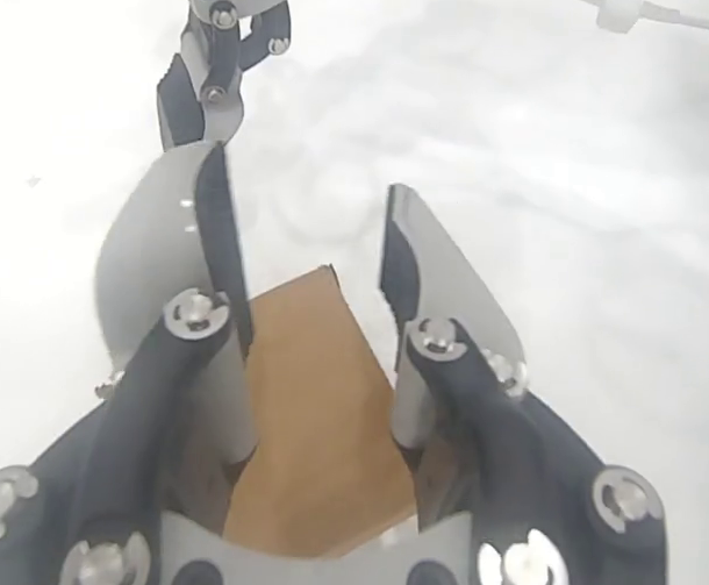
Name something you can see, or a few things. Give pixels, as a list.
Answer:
- carton (314, 428)

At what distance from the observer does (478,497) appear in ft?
0.238

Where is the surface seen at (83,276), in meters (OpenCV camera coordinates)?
(-0.145, -0.008, 0.291)

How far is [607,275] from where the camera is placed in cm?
28.0

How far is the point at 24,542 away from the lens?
6.6 centimetres

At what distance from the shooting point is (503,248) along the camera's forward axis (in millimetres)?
287

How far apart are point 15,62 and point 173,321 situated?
14.20 inches

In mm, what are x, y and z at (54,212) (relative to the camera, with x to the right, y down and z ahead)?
(-173, -45, 306)

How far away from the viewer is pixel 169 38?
1.138 ft

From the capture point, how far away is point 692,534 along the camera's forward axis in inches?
9.53

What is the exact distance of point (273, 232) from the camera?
0.966 feet

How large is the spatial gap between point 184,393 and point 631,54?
1.145ft

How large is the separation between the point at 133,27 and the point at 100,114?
0.248ft

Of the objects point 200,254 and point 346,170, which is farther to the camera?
point 346,170

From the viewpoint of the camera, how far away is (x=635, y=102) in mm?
313

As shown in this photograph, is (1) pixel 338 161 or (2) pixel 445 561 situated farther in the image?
(1) pixel 338 161

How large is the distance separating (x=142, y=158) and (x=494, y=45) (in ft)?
0.744

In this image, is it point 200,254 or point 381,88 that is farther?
point 381,88
